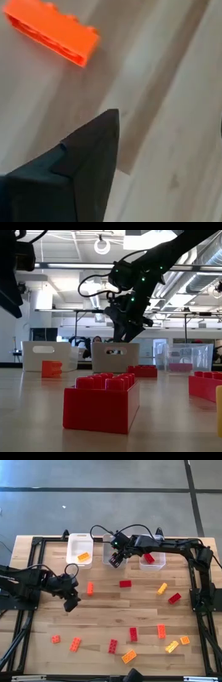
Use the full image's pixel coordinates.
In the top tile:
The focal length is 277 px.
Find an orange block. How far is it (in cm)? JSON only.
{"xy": [50, 25], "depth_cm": 18.8}
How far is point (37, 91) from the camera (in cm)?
20.7
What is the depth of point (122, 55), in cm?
23.0
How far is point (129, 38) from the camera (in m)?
0.23
